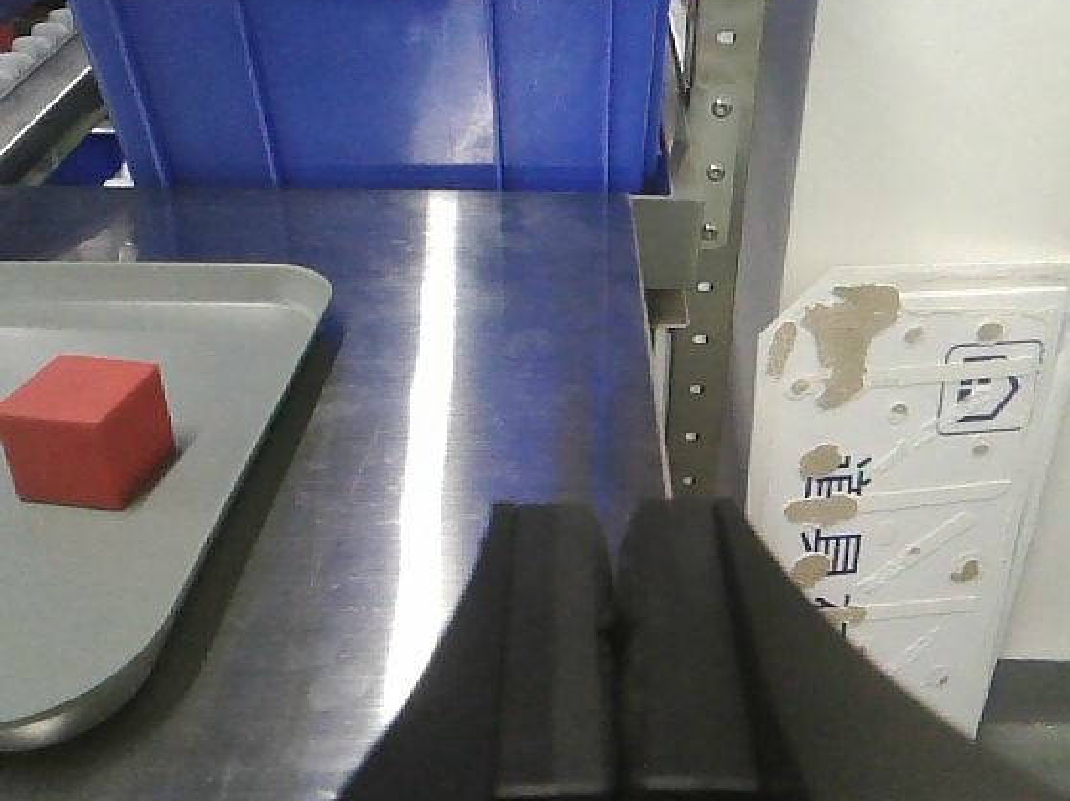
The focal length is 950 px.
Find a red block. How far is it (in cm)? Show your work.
Location: (87, 435)
Endpoints: (79, 505), (94, 358)
Apparent size = sqrt((94 - 79)^2 + (505 - 358)^2) = 148 px
Physical size: about 4.8 cm
Distance = focal length * physical size / apparent size = 950 * 4.8 / 148 = 30.8 cm
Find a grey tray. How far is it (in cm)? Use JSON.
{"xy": [96, 581], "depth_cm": 28.1}
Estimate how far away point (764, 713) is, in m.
0.074
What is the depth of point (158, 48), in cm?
52.5
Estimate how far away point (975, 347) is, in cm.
86.1
